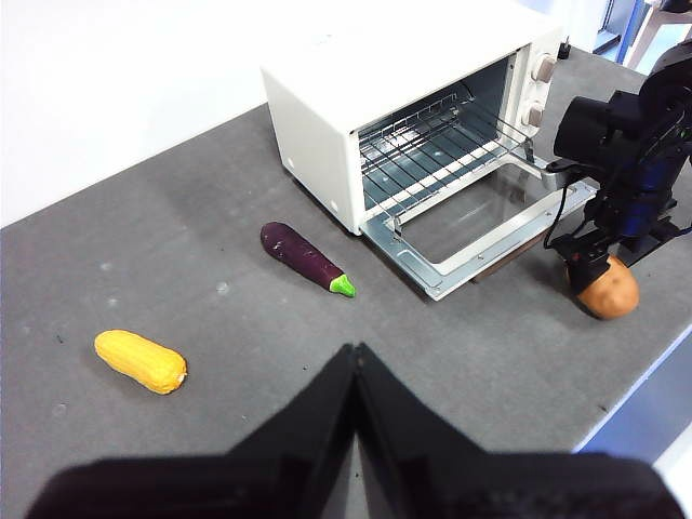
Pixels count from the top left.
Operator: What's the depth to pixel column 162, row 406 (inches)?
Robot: About 22.2 inches
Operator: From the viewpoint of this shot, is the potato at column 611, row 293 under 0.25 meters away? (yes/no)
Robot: No
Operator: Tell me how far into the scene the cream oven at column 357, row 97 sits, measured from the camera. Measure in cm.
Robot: About 56.6 centimeters
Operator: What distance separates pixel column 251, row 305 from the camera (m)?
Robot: About 0.645 meters
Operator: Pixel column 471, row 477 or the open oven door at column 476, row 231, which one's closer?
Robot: Pixel column 471, row 477
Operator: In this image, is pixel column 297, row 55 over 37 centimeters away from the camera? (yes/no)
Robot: Yes
